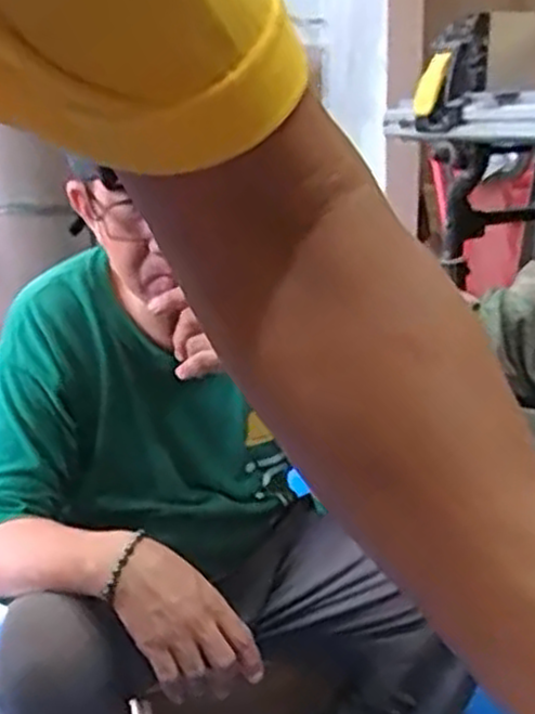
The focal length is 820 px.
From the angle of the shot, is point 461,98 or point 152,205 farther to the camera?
point 461,98

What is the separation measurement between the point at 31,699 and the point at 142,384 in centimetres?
35.9

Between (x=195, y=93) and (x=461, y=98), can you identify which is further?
(x=461, y=98)

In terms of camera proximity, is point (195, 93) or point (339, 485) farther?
point (339, 485)

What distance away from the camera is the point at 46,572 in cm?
70.2

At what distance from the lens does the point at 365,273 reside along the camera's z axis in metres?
0.26

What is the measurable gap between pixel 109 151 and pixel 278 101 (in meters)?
0.05

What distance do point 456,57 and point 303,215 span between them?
0.82 meters

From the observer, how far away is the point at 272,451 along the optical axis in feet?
3.06

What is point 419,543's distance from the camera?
0.25 m

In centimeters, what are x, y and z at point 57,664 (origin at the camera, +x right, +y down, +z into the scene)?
(-17.8, 26.0, 66.1)

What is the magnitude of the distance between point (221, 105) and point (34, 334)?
0.64 metres

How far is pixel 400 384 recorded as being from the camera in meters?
0.26

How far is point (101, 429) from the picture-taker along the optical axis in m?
0.88

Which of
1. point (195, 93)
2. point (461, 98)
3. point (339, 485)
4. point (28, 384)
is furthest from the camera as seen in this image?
point (461, 98)

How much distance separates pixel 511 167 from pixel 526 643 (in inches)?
83.41

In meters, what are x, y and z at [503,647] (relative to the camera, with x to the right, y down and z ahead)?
(0.072, 0.088, 0.240)

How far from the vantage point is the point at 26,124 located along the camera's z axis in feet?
0.88

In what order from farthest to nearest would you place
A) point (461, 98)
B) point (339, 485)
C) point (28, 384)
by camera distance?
point (461, 98), point (28, 384), point (339, 485)

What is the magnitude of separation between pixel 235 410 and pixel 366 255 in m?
0.66

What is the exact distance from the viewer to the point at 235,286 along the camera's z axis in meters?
0.28

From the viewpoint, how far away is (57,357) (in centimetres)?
84.7

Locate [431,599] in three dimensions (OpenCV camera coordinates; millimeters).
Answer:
(53, 78, 255)
